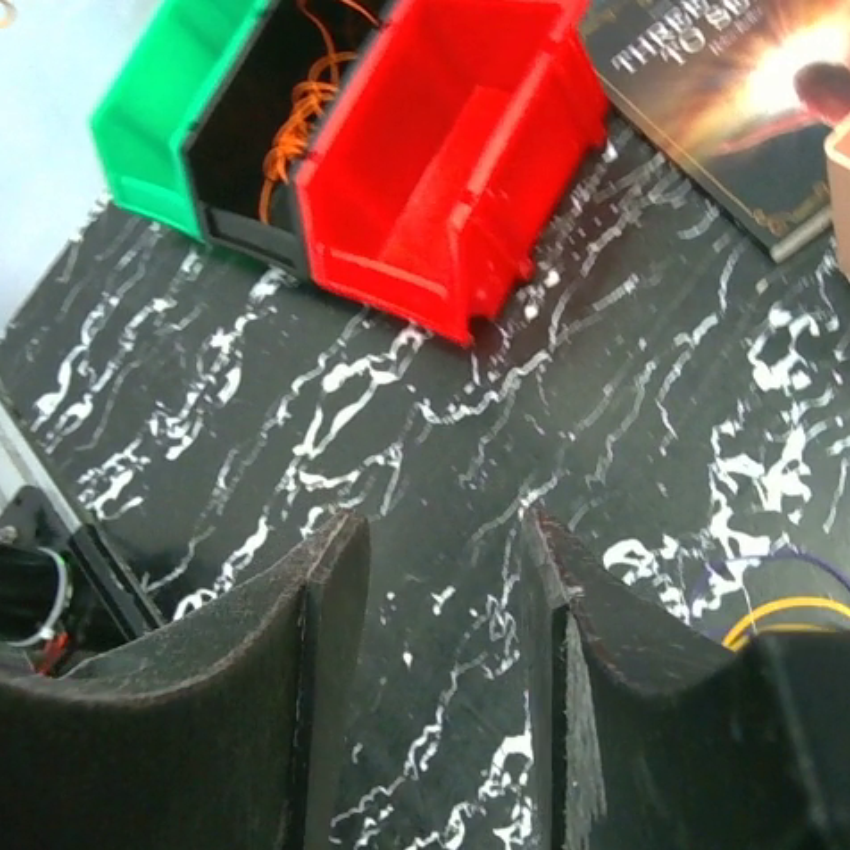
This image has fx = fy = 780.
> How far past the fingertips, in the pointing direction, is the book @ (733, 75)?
I'd say 0.327 metres.
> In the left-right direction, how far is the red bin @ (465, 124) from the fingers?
Approximately 0.003 metres right.
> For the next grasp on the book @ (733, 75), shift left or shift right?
right
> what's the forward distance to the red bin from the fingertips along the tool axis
Something like 0.388 metres.
